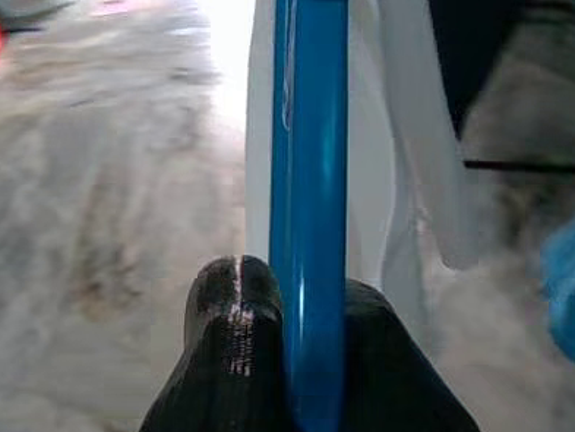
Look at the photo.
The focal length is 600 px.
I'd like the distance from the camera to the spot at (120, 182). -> 126.6 cm
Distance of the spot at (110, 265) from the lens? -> 107.5 cm
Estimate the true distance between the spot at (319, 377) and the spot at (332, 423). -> 0.5 cm
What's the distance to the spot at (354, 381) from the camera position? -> 6.4 cm
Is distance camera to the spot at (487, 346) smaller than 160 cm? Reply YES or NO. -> YES
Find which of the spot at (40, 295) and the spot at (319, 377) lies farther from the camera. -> the spot at (40, 295)
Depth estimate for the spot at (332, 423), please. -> 6.1 cm
